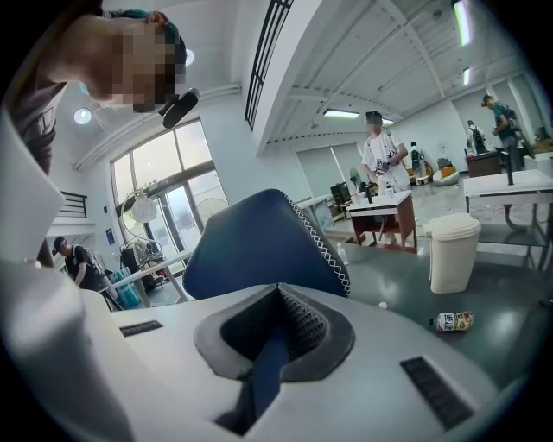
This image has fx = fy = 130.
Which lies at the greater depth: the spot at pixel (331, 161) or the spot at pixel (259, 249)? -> spot at pixel (331, 161)
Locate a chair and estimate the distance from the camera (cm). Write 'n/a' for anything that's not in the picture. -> (251, 242), 28.1 centimetres
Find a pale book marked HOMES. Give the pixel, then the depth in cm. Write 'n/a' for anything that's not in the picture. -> n/a
